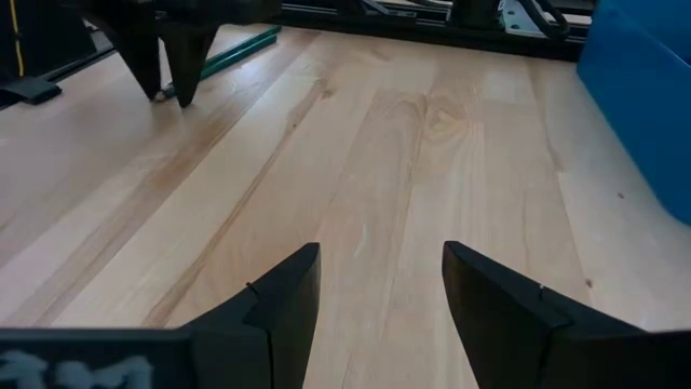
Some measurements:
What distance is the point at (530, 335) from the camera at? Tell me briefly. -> 63mm or so.
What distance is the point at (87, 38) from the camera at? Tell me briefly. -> 2220mm or so.
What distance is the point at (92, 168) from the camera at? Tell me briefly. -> 225mm or so.
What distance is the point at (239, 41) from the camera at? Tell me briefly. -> 383mm or so.
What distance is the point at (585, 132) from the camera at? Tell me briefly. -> 271mm or so.
